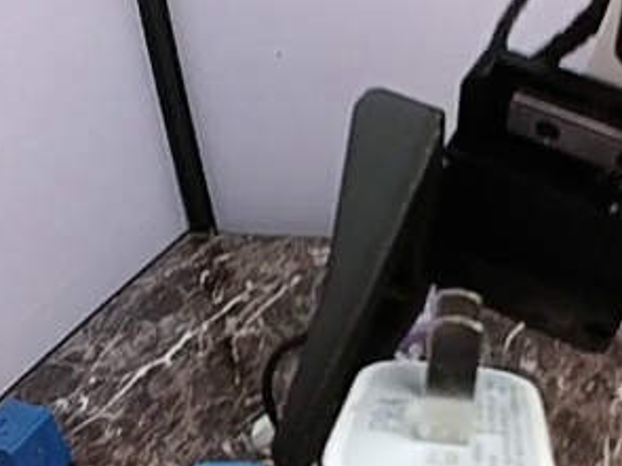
depth from camera for point 165,1
Roughly is fine.
Answer: 963 mm
depth from camera for point 568,79
Roughly is fine.
Answer: 152 mm
depth from camera for point 519,104
Roughly is fine.
Answer: 156 mm
depth from camera for point 416,273
Roughly is fine.
Answer: 167 mm
depth from camera for point 431,414
Roughly is fine.
Answer: 82 mm
depth from camera for point 254,195
Roughly is fine.
Answer: 1054 mm
